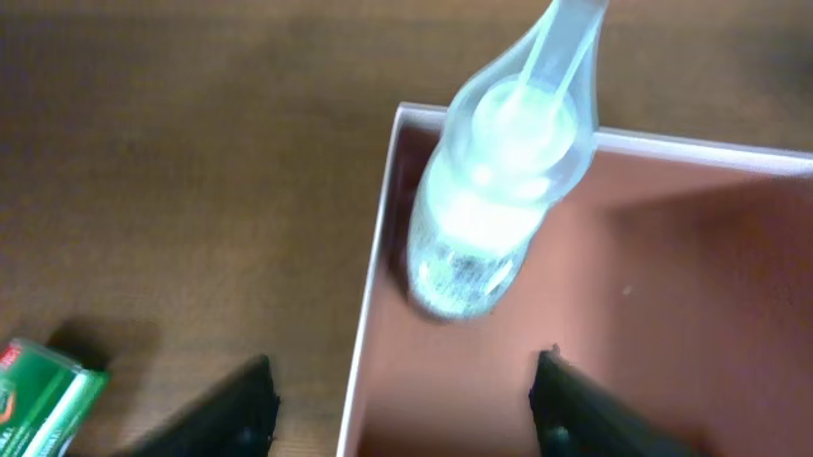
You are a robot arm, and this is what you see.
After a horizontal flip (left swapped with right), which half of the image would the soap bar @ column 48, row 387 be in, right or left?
right
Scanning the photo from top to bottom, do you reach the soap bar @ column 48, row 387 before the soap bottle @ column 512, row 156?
no
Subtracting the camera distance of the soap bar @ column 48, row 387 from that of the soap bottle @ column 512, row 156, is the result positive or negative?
negative
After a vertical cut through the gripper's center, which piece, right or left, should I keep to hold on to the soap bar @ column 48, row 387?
left
